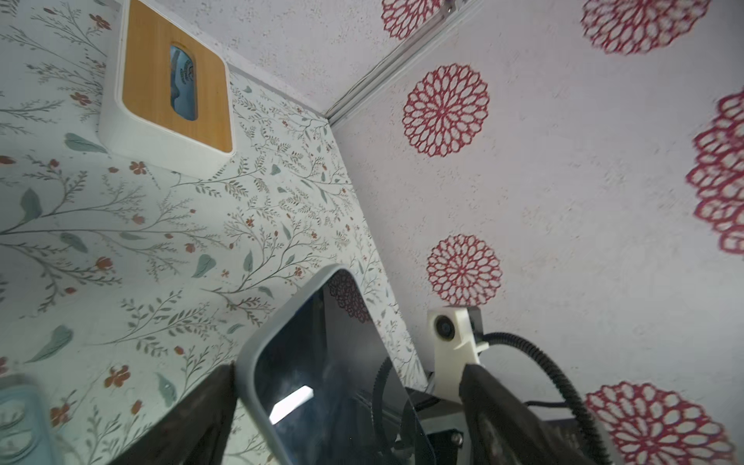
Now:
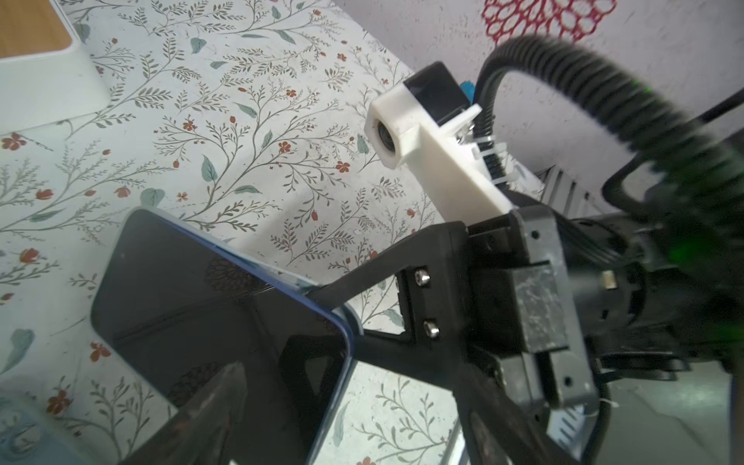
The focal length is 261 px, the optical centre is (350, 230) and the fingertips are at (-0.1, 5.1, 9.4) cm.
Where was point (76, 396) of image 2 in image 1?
[75, 415]
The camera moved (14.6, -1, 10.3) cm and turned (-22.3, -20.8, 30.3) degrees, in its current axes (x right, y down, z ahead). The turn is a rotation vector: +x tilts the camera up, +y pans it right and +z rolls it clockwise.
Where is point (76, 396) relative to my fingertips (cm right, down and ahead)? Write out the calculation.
Same point in image 1: (75, 415)
Lens distortion: small
Corrected for the turn = (75, 415) rotated by (22.3, 20.8, -30.3) degrees = (311, 326)
Disparity in x = 311 − 76 = 235 px
Pixels from centre = 311 − 350 = -39 px
Depth = (focal length × move right − pixels from centre × move ahead) ÷ disparity = (261 × 14.6 − (-39) × 10.3) ÷ 235 = (3810.6 − (-401.7)) ÷ 235 = 4212.3 ÷ 235 = 17.9 cm
Right of the camera ≈ -18.8 cm
Down from the camera ≈ 10.7 cm
Offset = (right, down, depth) − fingertips = (-18.8, 10.7, 17.9) − (-0.1, 5.1, 9.4) = (-18.7, 5.6, 8.5) cm
Would closing now pinch that exact spot? no
